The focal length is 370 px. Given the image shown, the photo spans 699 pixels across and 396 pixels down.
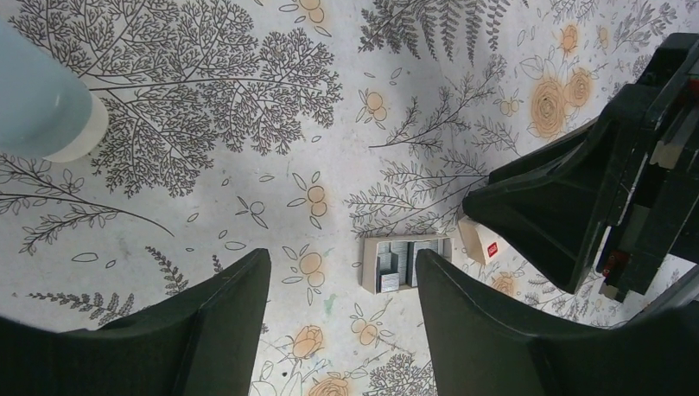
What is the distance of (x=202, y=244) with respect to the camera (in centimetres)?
17.1

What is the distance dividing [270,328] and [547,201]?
0.153 m

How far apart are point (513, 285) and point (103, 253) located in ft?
0.864

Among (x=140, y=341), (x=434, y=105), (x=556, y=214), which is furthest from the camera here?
(x=434, y=105)

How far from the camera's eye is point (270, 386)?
0.193m

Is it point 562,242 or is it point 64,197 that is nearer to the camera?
point 64,197

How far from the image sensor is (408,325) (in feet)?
0.768

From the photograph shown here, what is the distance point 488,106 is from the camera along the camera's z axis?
0.248 metres

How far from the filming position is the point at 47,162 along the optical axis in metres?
0.141

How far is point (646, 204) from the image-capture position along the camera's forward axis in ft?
0.488

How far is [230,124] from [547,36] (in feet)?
0.776

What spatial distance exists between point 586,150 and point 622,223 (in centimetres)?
4.3

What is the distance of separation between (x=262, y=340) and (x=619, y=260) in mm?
177

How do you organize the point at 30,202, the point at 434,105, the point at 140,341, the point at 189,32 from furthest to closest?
the point at 434,105, the point at 189,32, the point at 30,202, the point at 140,341

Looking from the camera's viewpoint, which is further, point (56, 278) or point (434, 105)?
point (434, 105)

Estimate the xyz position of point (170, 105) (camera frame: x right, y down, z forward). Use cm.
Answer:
(-7.7, -4.0, 15.9)

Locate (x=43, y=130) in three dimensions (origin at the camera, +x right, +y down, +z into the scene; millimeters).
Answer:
(-82, -18, 99)

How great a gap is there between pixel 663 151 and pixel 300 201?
0.147 meters

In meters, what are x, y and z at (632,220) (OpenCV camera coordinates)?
(0.120, 0.010, 0.155)

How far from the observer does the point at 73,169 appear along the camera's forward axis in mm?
145

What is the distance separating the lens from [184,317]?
76mm

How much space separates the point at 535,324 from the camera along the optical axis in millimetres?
70

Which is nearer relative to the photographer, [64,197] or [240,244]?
[64,197]
